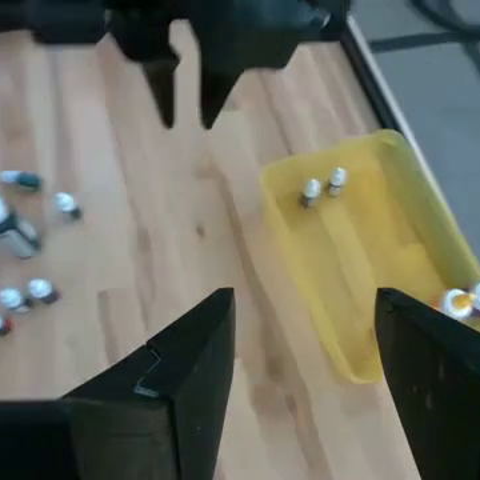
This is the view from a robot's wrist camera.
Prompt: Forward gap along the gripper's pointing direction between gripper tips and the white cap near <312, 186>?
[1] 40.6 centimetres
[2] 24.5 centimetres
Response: [1] 40.6 centimetres

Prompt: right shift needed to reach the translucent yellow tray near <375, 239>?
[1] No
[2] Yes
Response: [2] Yes

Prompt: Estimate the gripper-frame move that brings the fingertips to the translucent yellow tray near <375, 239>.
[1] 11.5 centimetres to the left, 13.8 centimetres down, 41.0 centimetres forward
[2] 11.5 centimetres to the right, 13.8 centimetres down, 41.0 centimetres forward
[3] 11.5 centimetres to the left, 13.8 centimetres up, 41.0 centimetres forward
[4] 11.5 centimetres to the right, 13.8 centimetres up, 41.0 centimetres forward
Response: [2] 11.5 centimetres to the right, 13.8 centimetres down, 41.0 centimetres forward

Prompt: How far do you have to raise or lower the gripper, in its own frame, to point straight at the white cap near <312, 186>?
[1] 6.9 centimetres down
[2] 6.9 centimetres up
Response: [1] 6.9 centimetres down

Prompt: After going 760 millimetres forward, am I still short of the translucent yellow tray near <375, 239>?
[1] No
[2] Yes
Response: [1] No

